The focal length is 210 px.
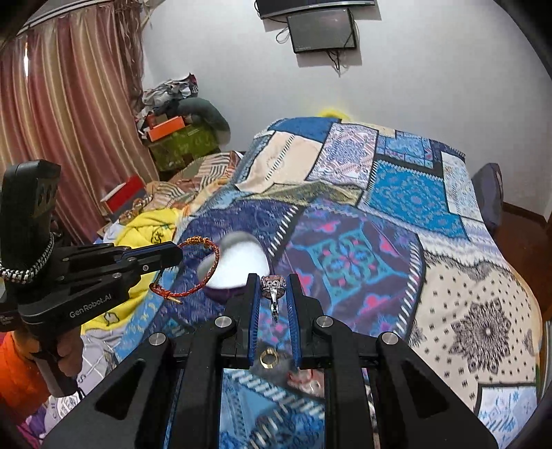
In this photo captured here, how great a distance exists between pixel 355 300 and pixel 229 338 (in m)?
0.201

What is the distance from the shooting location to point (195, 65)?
133.8 cm

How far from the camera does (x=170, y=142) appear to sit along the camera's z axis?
1.408m

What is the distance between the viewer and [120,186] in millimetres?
1050

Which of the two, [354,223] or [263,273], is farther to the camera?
[354,223]

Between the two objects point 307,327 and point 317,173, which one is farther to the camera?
point 317,173

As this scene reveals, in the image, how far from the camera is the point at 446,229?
339 mm

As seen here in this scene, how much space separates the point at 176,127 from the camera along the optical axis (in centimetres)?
134.7

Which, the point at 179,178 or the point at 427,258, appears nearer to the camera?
the point at 427,258

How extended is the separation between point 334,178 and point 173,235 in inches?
17.98

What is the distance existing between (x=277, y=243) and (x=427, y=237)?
0.884ft

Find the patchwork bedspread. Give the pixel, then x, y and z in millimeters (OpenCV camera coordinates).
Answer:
(407, 193), at (355, -90, 459)

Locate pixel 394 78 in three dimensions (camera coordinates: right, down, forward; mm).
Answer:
(753, -898, 877)

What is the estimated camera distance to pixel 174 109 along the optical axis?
51.78 inches

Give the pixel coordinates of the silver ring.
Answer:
(273, 286)

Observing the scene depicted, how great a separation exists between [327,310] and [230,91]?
1.709m

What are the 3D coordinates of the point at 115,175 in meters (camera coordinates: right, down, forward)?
(-1.330, -0.460, 1.454)

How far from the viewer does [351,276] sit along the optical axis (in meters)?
0.244

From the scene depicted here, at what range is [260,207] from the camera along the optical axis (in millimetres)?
364

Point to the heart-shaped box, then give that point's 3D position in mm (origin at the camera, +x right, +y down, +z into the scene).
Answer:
(238, 266), at (-40, 49, 275)
